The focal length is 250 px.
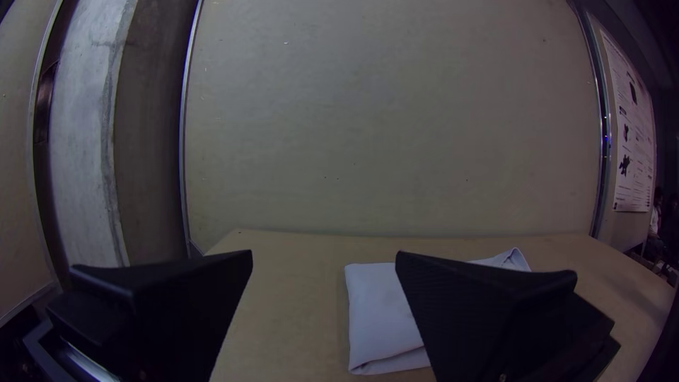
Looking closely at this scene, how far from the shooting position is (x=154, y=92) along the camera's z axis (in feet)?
1.491

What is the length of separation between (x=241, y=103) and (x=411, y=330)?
0.569m

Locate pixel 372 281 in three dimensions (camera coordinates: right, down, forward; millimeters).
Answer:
(66, 119, 316)

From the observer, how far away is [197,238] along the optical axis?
0.623 metres

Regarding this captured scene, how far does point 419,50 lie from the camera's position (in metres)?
0.495

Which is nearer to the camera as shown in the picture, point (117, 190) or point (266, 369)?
point (266, 369)

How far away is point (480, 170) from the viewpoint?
537mm

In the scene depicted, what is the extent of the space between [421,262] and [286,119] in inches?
20.47

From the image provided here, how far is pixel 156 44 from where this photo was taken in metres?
0.409

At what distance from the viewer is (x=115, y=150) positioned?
0.376 metres

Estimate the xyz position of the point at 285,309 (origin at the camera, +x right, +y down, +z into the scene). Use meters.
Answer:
(-0.048, 0.144, 0.279)

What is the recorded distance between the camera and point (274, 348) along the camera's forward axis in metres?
0.213

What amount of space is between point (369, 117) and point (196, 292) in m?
0.538

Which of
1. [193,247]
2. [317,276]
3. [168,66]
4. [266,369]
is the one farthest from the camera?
[193,247]

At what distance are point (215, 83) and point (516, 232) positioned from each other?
36.72 inches

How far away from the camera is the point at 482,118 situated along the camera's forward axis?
1.682 ft

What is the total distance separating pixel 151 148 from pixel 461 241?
30.60 inches

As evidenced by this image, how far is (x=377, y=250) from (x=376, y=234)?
0.412 ft

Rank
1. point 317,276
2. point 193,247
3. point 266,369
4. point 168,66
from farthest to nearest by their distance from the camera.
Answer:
point 193,247 > point 168,66 > point 317,276 > point 266,369

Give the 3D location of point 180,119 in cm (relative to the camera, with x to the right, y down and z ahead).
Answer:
(-37.7, -19.6, 54.3)

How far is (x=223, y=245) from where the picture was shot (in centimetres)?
45.1

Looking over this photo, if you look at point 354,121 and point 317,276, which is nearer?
point 317,276

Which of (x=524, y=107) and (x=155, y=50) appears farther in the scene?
(x=524, y=107)
